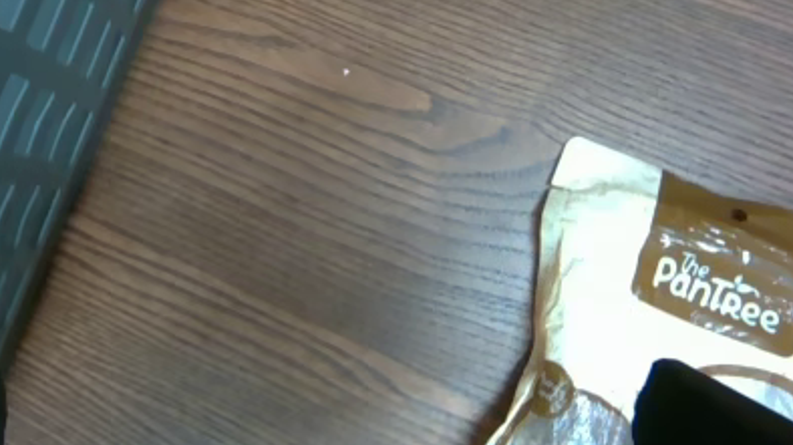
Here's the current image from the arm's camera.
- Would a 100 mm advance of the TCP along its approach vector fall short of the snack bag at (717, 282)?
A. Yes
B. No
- A
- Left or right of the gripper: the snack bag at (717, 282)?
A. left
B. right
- B
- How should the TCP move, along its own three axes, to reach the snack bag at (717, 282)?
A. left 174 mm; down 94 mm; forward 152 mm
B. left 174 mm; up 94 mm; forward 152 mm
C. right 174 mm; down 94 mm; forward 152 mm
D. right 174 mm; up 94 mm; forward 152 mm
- C
